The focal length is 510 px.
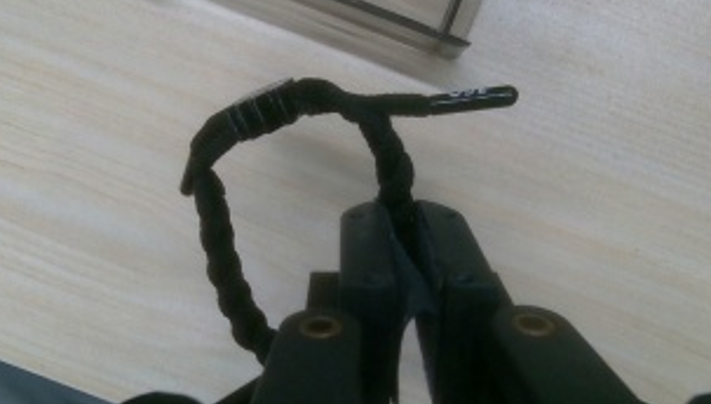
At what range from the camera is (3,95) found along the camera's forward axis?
0.170 metres

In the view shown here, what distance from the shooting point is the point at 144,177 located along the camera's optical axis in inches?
6.73

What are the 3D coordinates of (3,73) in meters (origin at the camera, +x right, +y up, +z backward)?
(-0.118, 0.043, -0.169)

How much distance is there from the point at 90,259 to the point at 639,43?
0.629 feet

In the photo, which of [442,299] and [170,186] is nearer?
[442,299]

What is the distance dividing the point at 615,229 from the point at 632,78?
4.6cm

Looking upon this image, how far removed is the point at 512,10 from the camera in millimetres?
153

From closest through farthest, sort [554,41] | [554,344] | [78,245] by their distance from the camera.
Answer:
1. [554,344]
2. [554,41]
3. [78,245]

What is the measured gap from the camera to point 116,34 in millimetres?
164

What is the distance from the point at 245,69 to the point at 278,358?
11.8cm

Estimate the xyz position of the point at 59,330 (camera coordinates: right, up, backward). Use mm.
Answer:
(-108, -47, -184)

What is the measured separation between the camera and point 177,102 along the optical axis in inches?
6.53

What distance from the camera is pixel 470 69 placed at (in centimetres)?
15.7

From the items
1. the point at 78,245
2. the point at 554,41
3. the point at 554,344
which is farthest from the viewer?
the point at 78,245

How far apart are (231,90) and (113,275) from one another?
78mm

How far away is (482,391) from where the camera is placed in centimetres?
7.6

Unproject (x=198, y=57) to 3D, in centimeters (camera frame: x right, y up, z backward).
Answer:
(-5.0, 4.6, -16.3)

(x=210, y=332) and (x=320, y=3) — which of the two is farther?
(x=210, y=332)

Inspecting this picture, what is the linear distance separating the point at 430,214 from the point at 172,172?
0.100 m

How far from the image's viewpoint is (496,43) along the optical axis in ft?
0.508

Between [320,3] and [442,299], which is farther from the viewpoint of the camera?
[320,3]

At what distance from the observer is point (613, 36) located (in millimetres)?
152

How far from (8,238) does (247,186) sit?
9.0cm
